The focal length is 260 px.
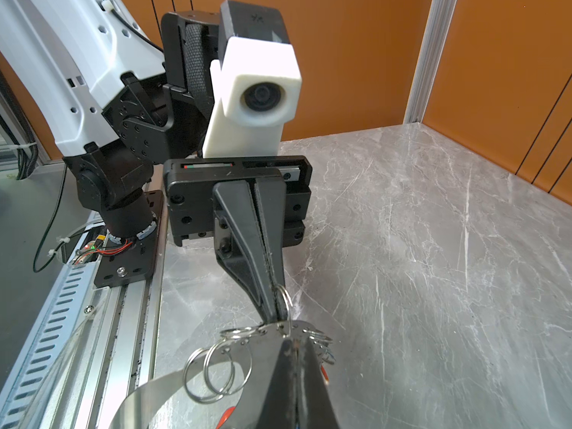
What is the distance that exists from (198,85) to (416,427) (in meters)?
0.330

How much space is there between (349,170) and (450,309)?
1.070ft

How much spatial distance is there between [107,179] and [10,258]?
223 mm

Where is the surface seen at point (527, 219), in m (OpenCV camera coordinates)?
(0.420, 0.008, 0.430)

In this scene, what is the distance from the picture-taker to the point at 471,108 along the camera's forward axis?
63.8 centimetres

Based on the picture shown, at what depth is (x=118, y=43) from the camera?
8.86 inches

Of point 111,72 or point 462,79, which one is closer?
point 111,72

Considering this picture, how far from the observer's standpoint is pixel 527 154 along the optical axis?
0.540 meters

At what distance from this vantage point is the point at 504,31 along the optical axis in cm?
53.3

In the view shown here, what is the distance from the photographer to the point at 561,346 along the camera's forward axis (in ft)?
0.907

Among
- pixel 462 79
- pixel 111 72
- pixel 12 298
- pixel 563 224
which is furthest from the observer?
pixel 462 79

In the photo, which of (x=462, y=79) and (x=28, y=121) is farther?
(x=462, y=79)

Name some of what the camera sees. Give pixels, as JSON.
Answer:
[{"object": "keyring", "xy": [208, 399]}]

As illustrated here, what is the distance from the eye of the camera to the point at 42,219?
45.7 centimetres

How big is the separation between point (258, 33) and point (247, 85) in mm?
25

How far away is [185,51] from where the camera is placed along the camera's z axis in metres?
0.194

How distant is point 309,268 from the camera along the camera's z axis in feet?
1.202

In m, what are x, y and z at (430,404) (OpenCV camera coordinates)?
(0.136, 0.167, 0.243)
